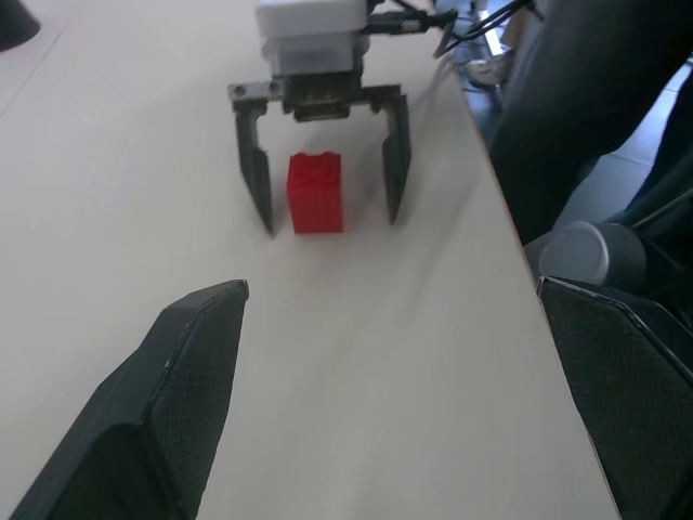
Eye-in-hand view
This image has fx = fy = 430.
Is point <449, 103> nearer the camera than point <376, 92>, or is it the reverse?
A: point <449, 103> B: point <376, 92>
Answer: B: point <376, 92>
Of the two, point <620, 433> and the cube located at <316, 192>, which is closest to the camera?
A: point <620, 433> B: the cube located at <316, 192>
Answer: A: point <620, 433>
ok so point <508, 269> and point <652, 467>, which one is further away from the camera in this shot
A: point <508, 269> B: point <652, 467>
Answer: A: point <508, 269>
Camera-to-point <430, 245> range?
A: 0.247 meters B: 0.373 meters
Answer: A: 0.247 meters
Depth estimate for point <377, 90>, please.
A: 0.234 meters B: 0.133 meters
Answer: A: 0.234 meters
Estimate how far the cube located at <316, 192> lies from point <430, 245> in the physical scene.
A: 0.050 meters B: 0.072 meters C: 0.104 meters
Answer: B: 0.072 meters
